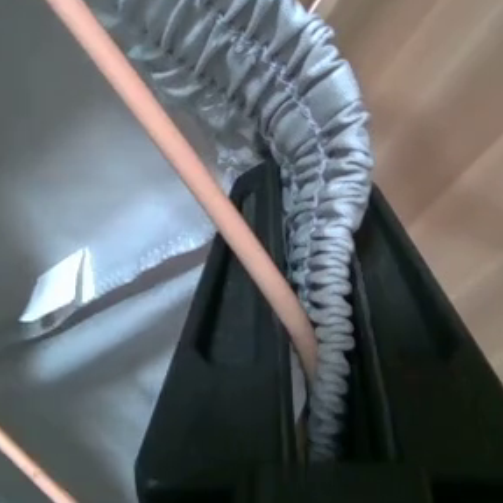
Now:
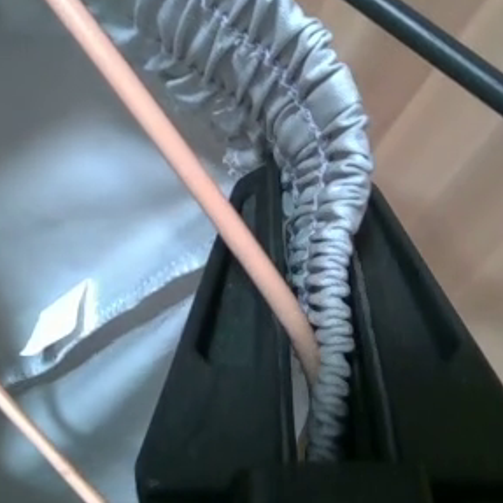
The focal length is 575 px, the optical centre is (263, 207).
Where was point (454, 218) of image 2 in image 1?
out of view
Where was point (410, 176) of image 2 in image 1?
out of view
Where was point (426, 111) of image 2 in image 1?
out of view
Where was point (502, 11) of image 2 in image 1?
out of view
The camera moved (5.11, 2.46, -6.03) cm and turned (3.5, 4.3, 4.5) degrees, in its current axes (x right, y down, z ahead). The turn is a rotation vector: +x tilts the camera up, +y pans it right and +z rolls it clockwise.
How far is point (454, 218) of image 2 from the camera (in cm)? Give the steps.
Match in image 1: out of view, so can't triangulate
Depth ≈ 71.6 cm
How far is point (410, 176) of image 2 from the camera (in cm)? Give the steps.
Match in image 1: out of view, so can't triangulate
Depth ≈ 71.1 cm
